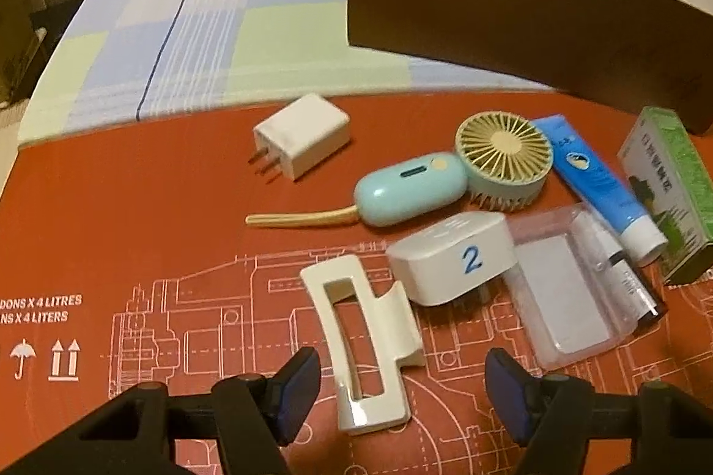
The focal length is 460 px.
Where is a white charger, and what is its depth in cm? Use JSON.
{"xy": [303, 144], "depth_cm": 27.2}
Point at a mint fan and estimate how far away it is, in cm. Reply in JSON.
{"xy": [501, 161], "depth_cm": 27.0}
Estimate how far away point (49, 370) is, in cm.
20.2
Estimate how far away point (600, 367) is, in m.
0.241
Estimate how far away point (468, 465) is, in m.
0.208
